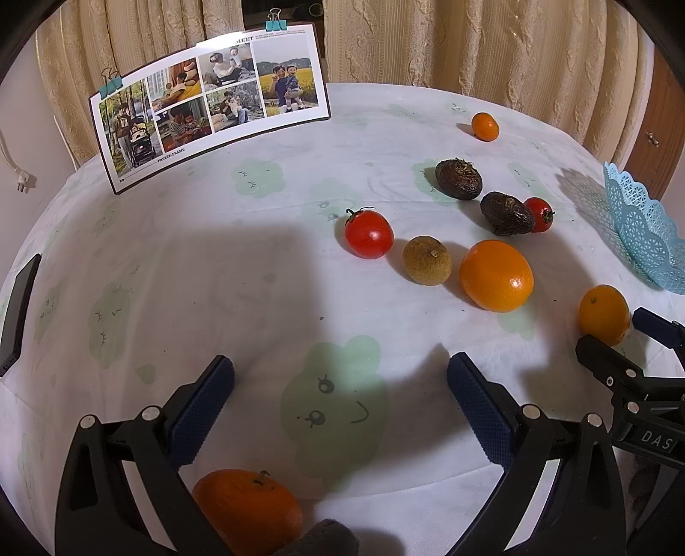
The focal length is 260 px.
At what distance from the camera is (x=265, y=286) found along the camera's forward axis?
0.454 ft

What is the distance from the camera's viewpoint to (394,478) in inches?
3.24

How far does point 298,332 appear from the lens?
4.81 inches

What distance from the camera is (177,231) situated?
0.557 ft

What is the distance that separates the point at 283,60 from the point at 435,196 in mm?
247

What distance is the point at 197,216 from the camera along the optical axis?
0.18 m

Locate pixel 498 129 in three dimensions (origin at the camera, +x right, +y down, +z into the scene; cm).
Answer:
(20.4, -19.7, 25.2)

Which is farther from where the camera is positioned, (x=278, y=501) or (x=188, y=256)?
(x=188, y=256)

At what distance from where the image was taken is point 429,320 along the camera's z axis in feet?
0.41

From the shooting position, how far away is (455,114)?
317 millimetres

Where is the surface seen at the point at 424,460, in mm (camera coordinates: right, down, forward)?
(35, 73, 86)

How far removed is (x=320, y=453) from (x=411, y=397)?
4.5 centimetres

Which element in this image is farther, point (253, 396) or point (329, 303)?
point (329, 303)

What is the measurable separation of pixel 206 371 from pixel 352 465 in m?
0.07

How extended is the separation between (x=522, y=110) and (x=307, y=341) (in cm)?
94.1

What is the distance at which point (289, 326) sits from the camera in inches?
4.88

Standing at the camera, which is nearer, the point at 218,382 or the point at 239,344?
the point at 218,382
